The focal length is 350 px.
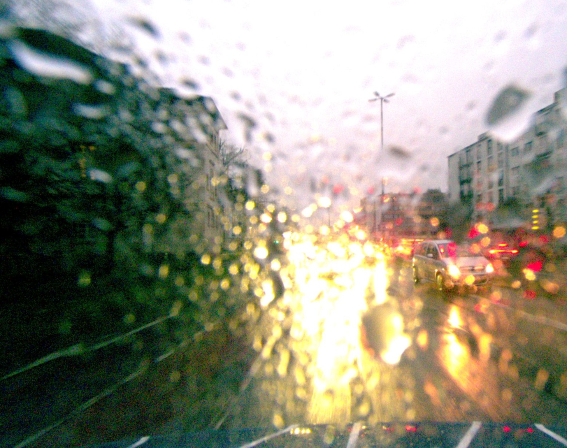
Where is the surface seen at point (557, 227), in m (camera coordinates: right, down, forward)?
(25.51, 0.24, 28.54)

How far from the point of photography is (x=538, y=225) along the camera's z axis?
31.4m

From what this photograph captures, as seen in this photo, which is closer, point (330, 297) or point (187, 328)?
point (187, 328)

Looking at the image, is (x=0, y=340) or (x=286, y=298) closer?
(x=0, y=340)

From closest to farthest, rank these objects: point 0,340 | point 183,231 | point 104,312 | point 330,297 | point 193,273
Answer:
point 0,340 < point 104,312 < point 330,297 < point 193,273 < point 183,231

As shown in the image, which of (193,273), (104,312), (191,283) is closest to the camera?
(104,312)

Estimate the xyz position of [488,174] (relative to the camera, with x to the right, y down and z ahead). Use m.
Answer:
(32.90, -8.07, 51.99)

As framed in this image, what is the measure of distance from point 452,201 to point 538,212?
108 feet

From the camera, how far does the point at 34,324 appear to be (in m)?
8.95

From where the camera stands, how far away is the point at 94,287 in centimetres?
1585

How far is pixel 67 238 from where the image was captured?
25.2 meters

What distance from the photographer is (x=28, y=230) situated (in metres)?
21.2

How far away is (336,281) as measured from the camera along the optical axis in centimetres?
1359

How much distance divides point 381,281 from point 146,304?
22.0 metres

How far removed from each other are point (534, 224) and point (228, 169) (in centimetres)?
3112

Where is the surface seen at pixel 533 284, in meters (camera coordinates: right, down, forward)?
(7.51, 1.79, 9.28)

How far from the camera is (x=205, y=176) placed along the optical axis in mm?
29446

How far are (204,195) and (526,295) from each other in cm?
2458

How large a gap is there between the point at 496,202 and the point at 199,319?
54.0 meters

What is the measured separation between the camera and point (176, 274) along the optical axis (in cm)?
2162

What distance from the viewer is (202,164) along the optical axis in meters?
29.6

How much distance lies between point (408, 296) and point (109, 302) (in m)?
9.01
